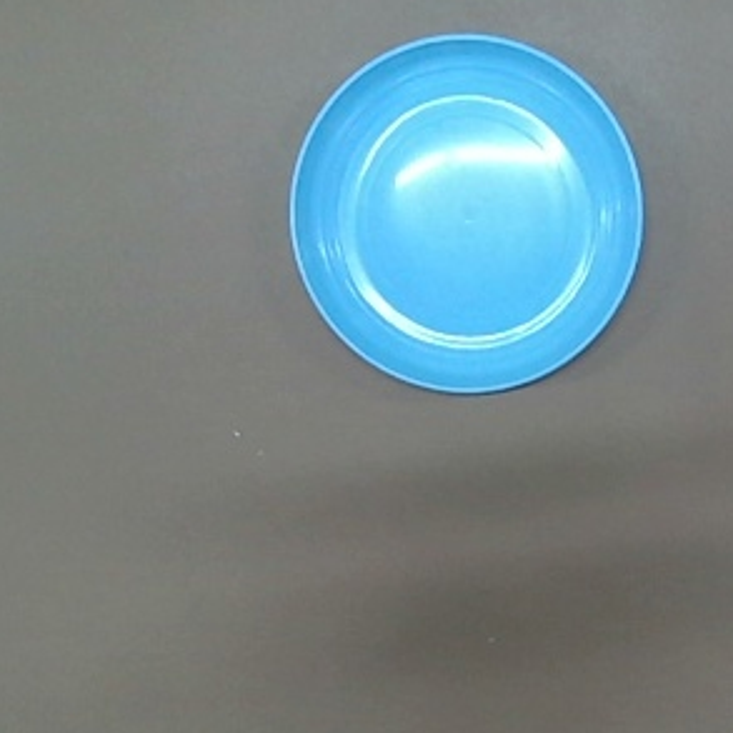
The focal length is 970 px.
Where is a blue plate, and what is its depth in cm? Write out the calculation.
Location: (469, 203)
Endpoints: (467, 36), (467, 391)
Size in pixels = 391 - 36 = 355 px
True size: about 19.8 cm
Depth = focal length * true size / size in pixels = 970 * 19.8 / 355 = 54.1 cm
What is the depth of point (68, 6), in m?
0.548
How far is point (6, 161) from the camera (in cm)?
56.2
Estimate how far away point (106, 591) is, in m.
0.602
